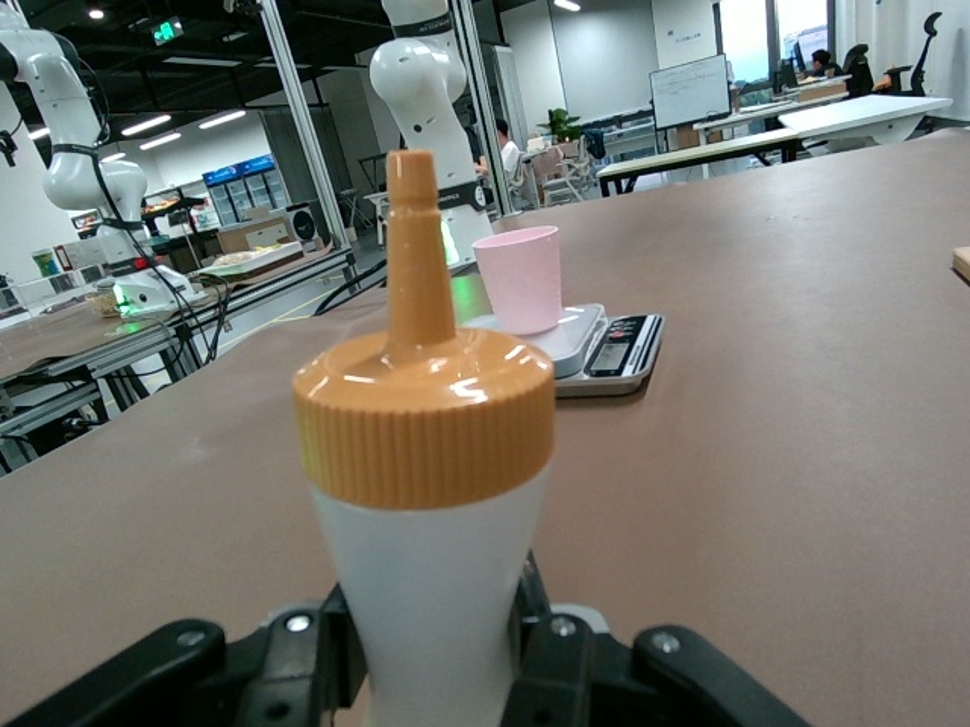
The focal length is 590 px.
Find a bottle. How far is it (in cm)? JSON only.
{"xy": [431, 514], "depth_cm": 8.8}
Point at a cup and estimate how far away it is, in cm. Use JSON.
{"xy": [520, 277], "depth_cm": 48.7}
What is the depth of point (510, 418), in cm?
8.9
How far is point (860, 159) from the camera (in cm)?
127.0
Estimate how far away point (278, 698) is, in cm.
8.9
